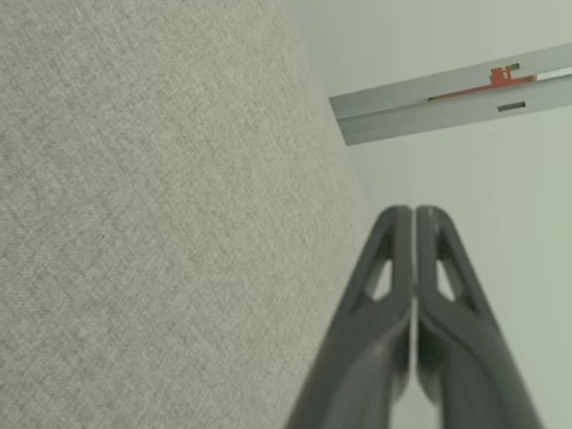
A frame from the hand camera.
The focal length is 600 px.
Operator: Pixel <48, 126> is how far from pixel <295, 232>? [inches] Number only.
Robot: 6.4
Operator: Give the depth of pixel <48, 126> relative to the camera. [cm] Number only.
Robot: 19.8
